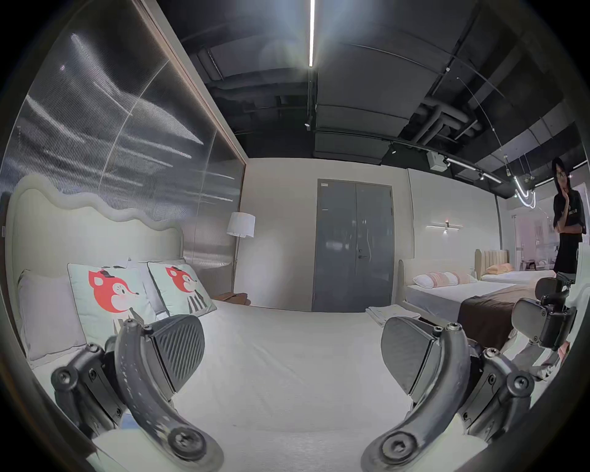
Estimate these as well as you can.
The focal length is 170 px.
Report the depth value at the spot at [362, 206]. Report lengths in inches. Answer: About 116.1 in.
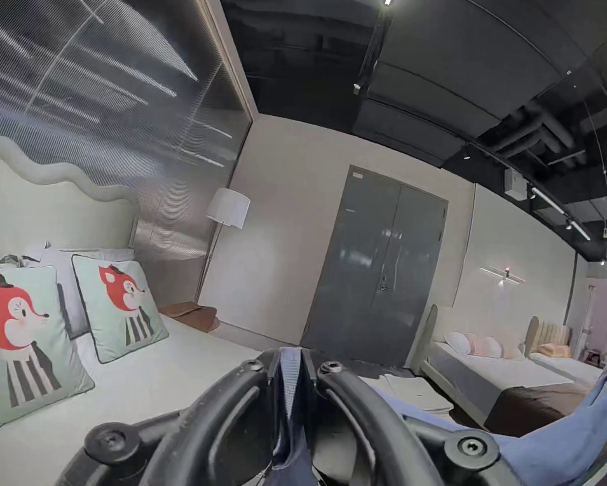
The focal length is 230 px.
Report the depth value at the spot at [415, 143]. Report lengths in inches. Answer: About 101.5 in.
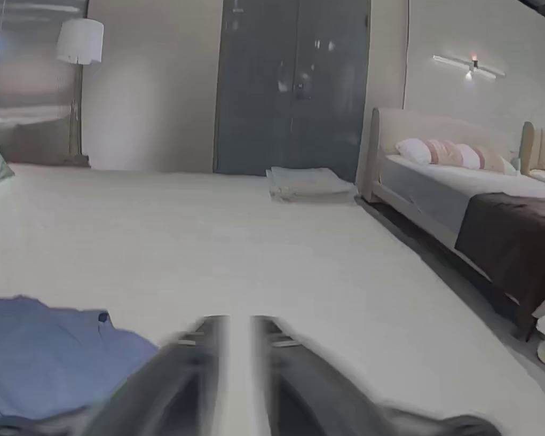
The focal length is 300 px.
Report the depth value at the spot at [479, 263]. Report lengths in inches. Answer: About 54.9 in.
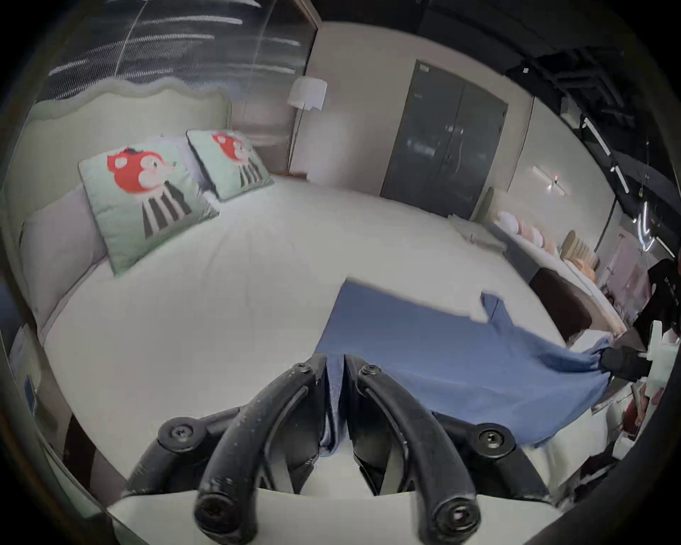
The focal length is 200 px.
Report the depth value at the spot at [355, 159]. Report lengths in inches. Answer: About 96.2 in.
